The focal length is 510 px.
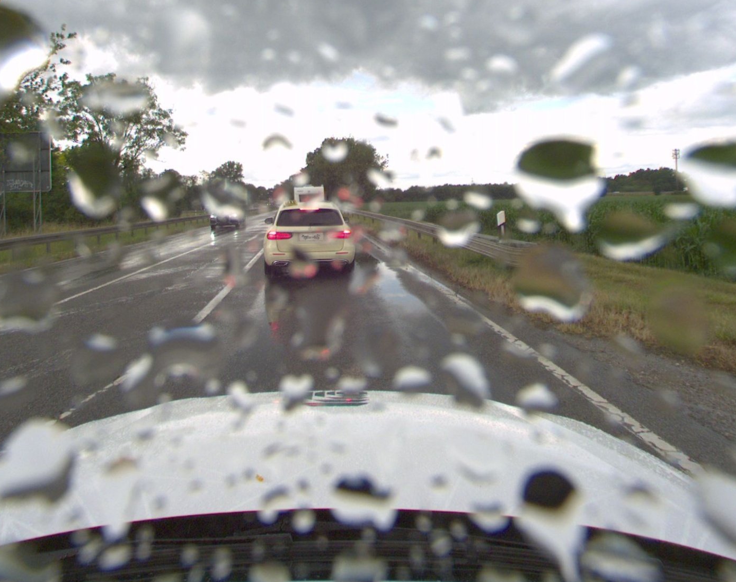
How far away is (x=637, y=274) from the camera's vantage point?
13.8 meters

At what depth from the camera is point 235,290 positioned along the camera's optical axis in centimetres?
878

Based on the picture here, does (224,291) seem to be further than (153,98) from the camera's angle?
No

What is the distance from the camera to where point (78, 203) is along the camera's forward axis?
5645cm

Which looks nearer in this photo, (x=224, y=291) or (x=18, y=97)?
(x=224, y=291)

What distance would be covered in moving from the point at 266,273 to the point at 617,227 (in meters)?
13.6

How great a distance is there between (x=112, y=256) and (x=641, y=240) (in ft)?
54.7

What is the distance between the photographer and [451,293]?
333 inches

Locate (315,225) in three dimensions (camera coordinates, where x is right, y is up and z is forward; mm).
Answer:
(-1037, 1225, 9500)

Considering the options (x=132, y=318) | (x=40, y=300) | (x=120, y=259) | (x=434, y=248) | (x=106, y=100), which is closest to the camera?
(x=132, y=318)

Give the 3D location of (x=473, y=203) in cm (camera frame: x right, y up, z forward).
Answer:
(756, 641, 3809)

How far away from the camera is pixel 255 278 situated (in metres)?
9.96

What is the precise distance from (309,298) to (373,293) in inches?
42.1

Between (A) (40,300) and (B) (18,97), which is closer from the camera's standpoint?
(A) (40,300)

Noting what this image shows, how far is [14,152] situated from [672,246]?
2610 cm

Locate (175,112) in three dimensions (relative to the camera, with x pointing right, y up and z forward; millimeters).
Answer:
(-14955, 13443, 36681)

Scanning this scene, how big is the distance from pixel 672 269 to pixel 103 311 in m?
15.3

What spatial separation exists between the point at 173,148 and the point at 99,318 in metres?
34.7

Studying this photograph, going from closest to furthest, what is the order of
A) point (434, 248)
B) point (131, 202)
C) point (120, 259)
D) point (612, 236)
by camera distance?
point (434, 248)
point (120, 259)
point (612, 236)
point (131, 202)

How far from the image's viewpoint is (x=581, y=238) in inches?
841

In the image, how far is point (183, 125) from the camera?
114 ft

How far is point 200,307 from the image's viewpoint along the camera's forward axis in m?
7.33

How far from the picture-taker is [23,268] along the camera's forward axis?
12935 mm
